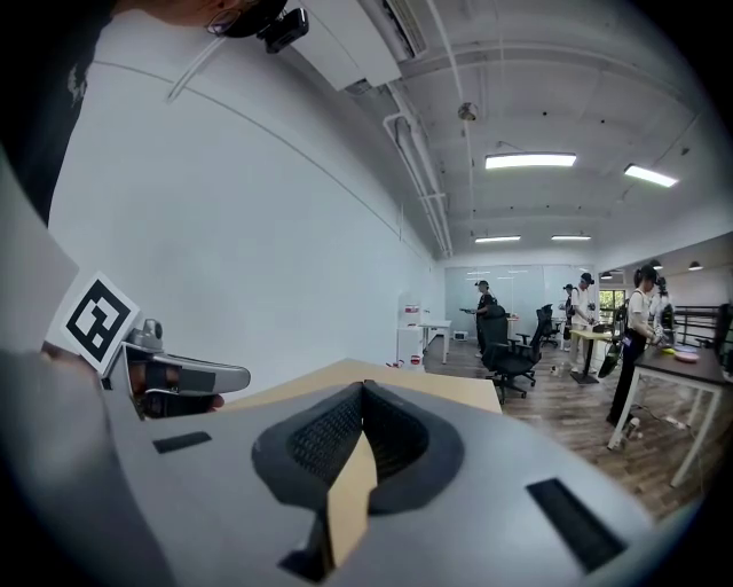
Input: Checking: how far is the point at (433, 229) from the point at (233, 283) (m)? Answer in JSON.
Output: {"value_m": 3.37}
Input: Is the point at (478, 159) nearer to the camera than the point at (433, 229), or the other way round? Answer in JSON.
Output: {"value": "point at (478, 159)"}
Input: Camera-to-point at (296, 260) range (m)? Answer in JSON.
Output: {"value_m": 0.87}
Input: From the point at (478, 159), how far is the point at (296, 260) (m)? Answer in JSON.
Output: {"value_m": 3.25}
